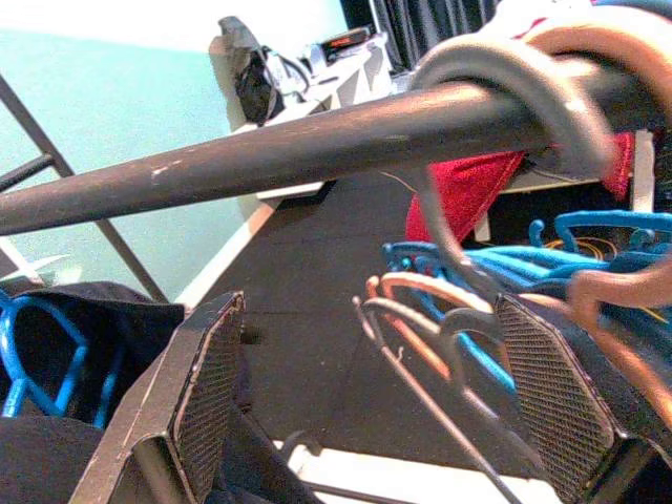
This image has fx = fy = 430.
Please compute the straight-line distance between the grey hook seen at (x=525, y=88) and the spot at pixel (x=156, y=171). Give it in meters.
0.107 m
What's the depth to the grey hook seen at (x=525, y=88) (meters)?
0.085 m
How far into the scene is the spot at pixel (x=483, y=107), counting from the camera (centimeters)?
9.2 cm
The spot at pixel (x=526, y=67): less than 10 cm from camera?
Yep
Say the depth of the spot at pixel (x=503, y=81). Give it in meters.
0.089 m
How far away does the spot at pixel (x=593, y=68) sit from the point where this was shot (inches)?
3.3 in
